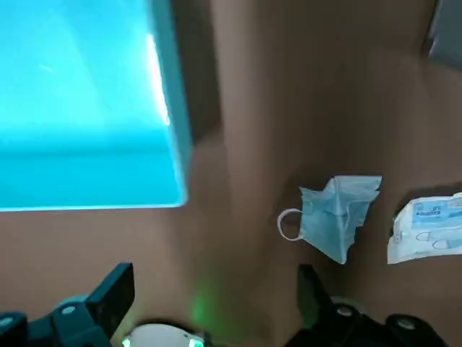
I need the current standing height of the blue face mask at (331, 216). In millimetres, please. roughly 67 millimetres
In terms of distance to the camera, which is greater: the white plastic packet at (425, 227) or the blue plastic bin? the white plastic packet
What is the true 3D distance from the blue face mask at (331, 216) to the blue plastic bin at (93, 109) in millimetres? roughly 324 millimetres
